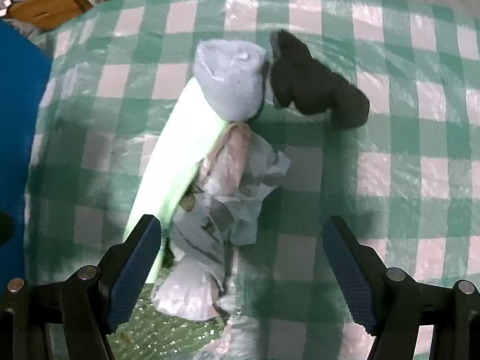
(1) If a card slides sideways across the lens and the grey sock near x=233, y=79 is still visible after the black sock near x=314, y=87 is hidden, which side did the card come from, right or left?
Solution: right
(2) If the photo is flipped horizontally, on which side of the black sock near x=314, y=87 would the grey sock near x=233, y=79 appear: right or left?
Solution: right
